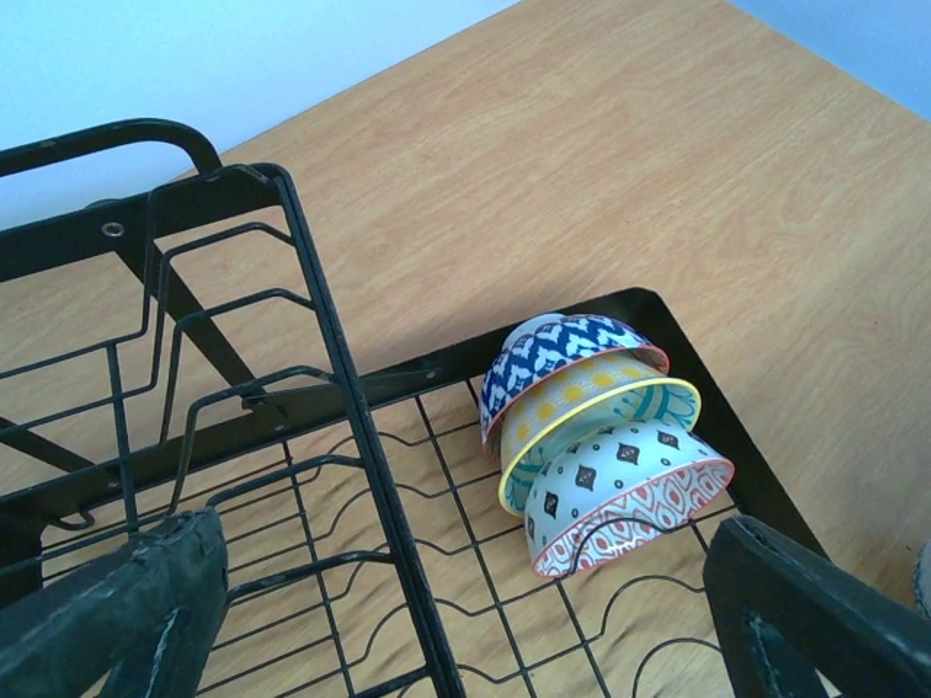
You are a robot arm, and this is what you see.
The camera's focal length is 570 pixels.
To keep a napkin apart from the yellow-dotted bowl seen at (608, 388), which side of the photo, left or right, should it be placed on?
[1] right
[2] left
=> 2
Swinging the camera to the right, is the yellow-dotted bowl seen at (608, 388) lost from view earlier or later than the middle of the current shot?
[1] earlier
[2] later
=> 2
